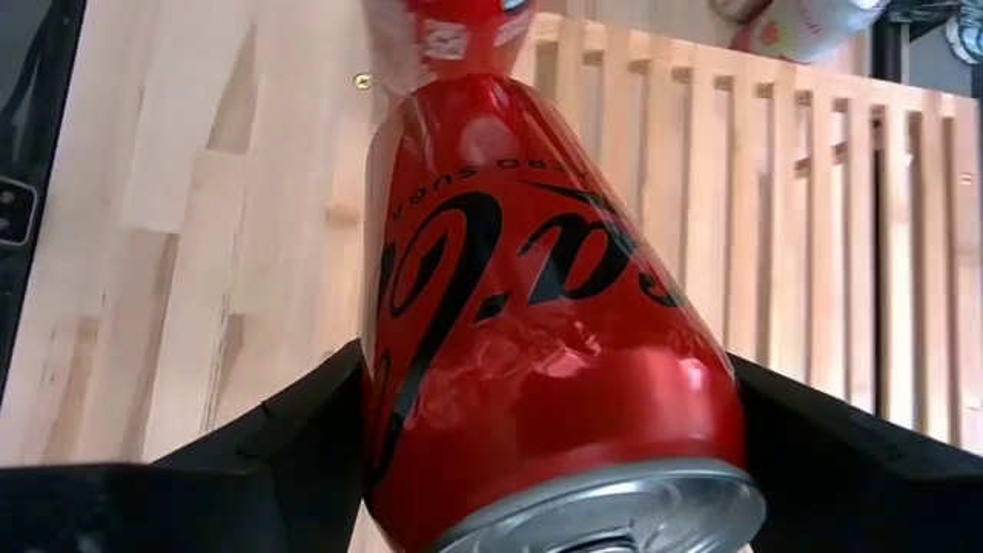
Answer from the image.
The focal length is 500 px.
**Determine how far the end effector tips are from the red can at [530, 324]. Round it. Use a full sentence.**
From the fingertips, the distance to the red can at [530, 324] comes to 4cm.

